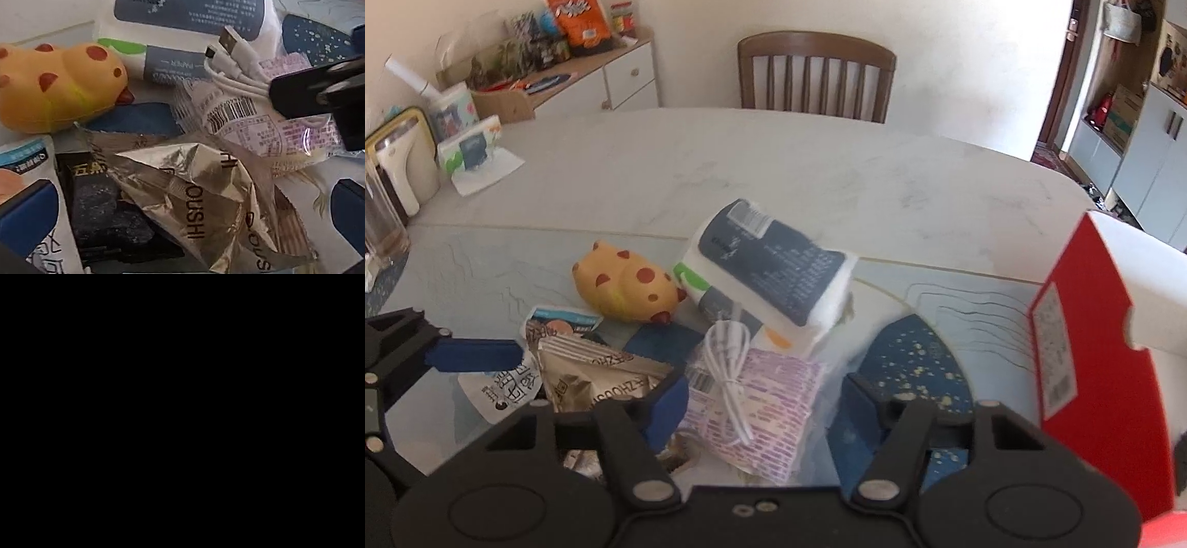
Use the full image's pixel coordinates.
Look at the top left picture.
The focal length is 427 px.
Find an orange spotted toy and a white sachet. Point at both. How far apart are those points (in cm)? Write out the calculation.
Orange spotted toy: pixel (56, 86), depth ≈ 20.6 cm
White sachet: pixel (13, 173), depth ≈ 19.8 cm
Difference across the image ≈ 5.0 cm
Depth difference = 20.6 - 19.8 = 0.8 cm
Straight-line distance = sqrt(difference across the image^2 + depth difference^2) = sqrt(5.0^2 + 0.8^2) = 5.1 cm
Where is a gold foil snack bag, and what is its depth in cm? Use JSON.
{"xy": [193, 192], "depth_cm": 13.9}
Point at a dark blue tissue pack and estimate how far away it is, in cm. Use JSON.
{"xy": [193, 0], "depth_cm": 25.9}
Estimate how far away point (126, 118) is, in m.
0.250
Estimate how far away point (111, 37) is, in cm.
25.4
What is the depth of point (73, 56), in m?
0.217
